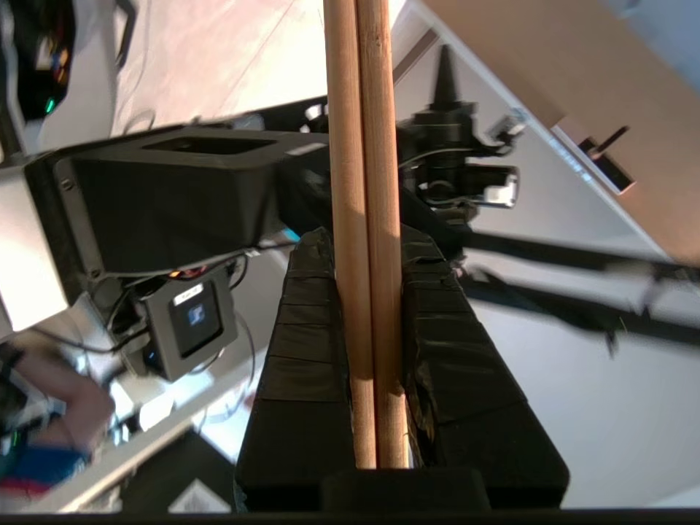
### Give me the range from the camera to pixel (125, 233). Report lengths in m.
0.414 metres

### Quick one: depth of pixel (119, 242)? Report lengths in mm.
424 millimetres

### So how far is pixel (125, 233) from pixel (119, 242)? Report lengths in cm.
1.6 centimetres

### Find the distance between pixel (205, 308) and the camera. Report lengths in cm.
54.2 centimetres

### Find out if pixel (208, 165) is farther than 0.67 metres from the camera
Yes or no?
no

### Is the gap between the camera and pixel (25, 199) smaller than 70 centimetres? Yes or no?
yes

